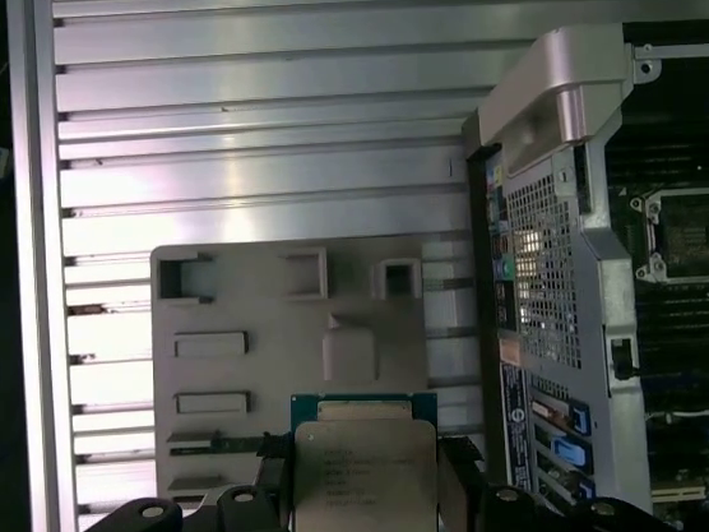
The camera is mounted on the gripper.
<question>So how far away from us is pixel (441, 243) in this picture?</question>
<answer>approx. 419 millimeters</answer>
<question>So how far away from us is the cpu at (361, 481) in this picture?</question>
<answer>approx. 145 millimeters</answer>
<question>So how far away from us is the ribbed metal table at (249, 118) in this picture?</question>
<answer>approx. 412 millimeters</answer>
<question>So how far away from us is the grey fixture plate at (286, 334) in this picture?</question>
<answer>approx. 401 millimeters</answer>
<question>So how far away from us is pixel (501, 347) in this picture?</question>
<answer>approx. 394 millimeters</answer>
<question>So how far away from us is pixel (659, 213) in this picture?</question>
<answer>approx. 409 millimeters</answer>
